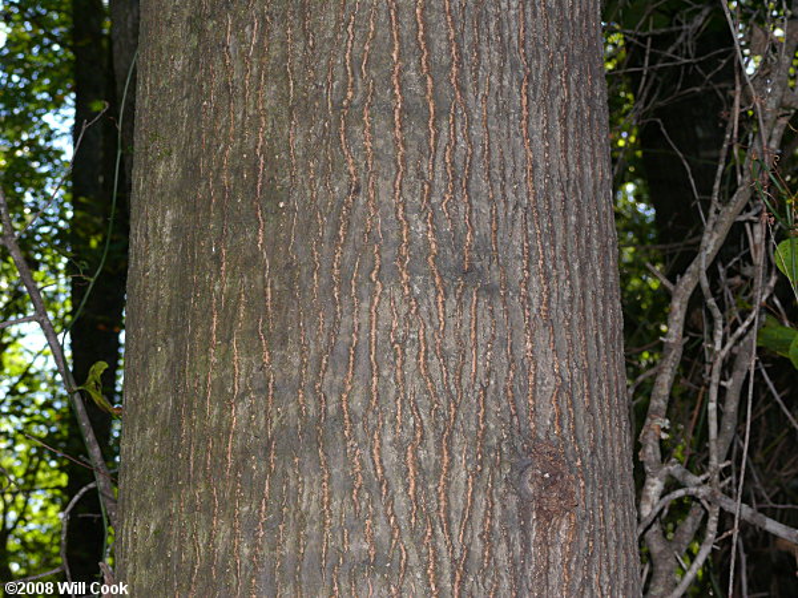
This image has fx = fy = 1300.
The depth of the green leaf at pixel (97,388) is 135.4 cm.
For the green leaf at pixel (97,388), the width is 2.6 cm.
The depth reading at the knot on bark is 96.3 cm.
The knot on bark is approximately 5.6 cm in width.
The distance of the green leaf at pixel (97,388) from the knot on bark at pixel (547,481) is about 57.7 cm.
